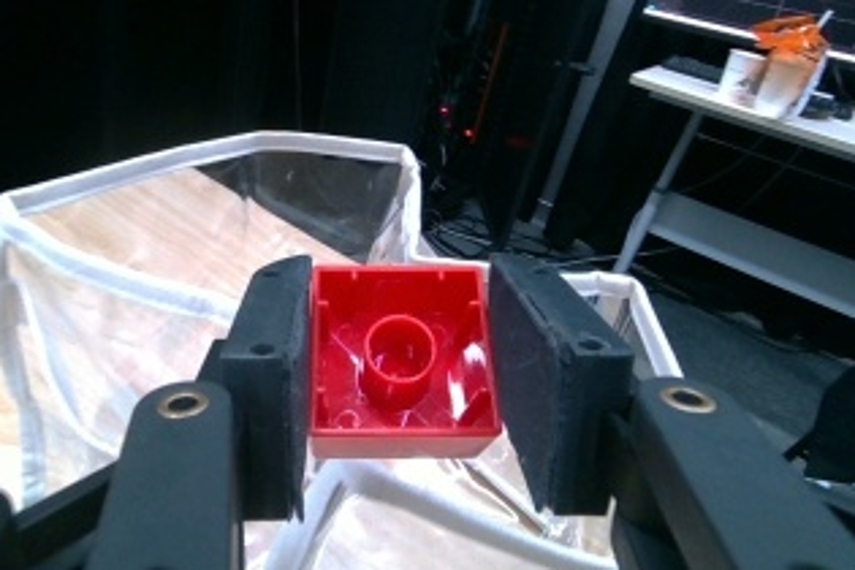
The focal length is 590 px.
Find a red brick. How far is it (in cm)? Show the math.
Position in the image: (403, 365)
Opposite edges: (405, 267), (405, 457)
Apparent size = 457 - 267 = 190 px
Physical size ~ 3.3 cm
Distance = focal length * physical size / apparent size = 590 * 3.3 / 190 = 10.2 cm
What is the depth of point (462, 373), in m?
0.106
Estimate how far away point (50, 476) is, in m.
0.308
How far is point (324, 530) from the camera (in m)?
0.155
